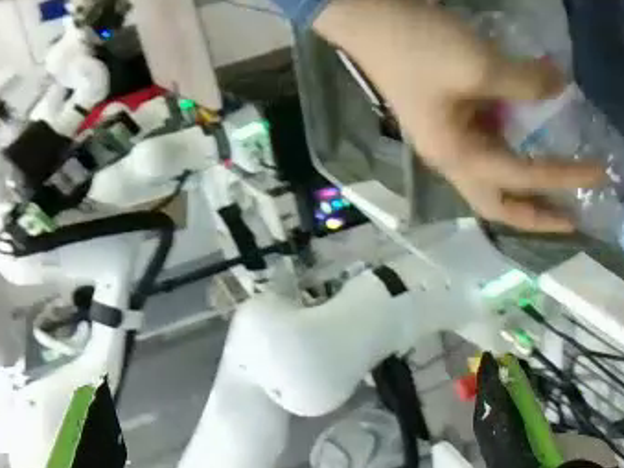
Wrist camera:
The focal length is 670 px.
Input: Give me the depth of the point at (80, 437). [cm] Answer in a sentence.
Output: From the lens, the point at (80, 437) is about 11.9 centimeters away.
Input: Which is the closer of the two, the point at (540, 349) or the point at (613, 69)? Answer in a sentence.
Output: For the point at (540, 349) versus the point at (613, 69), closer to the camera is the point at (613, 69).
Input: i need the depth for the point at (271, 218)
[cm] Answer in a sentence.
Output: In camera coordinates, the point at (271, 218) has a depth of 187.6 centimeters.
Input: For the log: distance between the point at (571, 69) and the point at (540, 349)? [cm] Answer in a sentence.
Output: The vector from the point at (571, 69) to the point at (540, 349) has a length of 48.6 centimeters.
